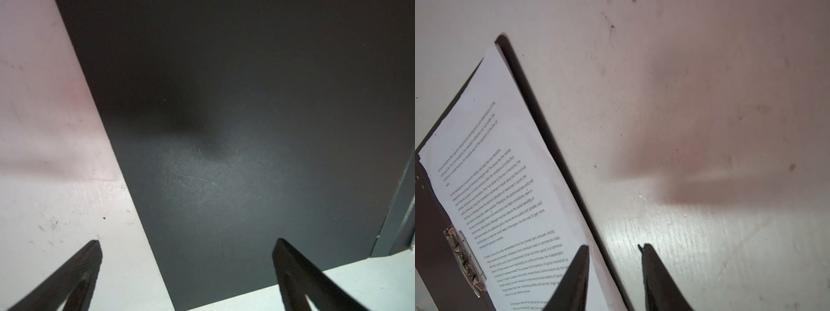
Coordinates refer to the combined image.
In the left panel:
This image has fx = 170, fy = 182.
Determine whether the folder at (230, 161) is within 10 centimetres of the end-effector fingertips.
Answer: Yes
